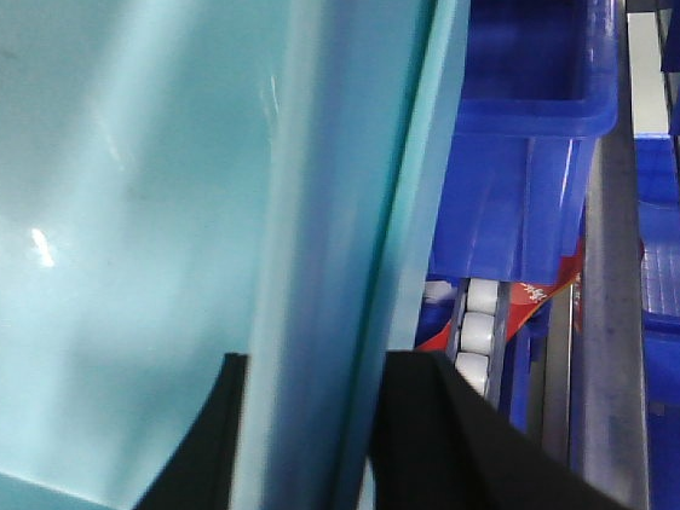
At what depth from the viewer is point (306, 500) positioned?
84 mm

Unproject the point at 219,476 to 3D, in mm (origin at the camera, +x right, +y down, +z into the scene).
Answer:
(-15, 28, 77)

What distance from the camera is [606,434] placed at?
363mm

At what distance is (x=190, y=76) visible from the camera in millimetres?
215

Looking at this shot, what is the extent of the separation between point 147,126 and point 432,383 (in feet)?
0.518

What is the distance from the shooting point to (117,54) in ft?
0.719

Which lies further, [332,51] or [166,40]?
[166,40]

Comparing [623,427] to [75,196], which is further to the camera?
[623,427]

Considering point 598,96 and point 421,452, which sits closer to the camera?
point 421,452

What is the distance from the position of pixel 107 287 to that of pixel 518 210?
275 mm

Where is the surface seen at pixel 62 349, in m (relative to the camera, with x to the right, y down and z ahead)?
(-0.098, 0.033, 0.211)

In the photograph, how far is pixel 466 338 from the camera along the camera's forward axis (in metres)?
0.490

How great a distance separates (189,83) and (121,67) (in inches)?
1.10

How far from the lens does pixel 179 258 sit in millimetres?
203

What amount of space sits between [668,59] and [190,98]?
0.546 meters

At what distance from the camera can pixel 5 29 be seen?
21.2 cm

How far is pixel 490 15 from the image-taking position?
66.6 centimetres
